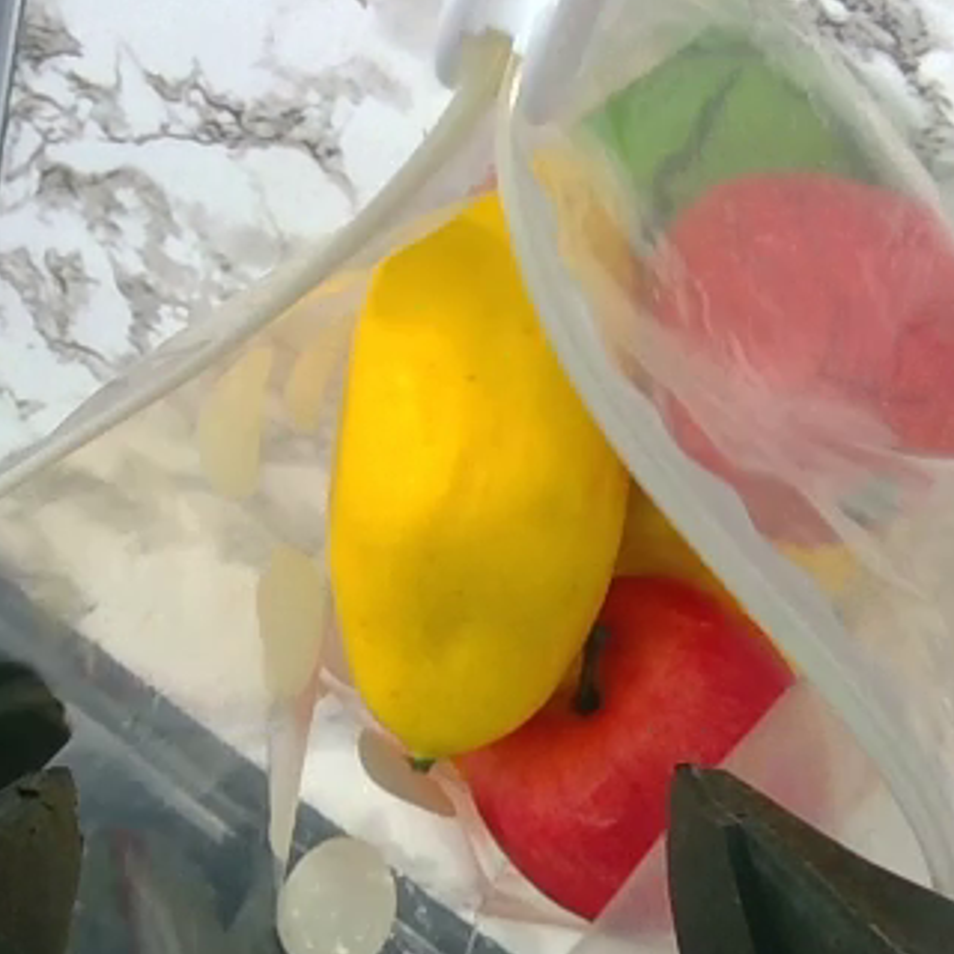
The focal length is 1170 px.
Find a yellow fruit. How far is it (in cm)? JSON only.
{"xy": [478, 496], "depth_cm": 20.6}
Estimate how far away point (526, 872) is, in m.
0.245
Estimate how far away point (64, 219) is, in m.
0.480
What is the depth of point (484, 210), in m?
0.212
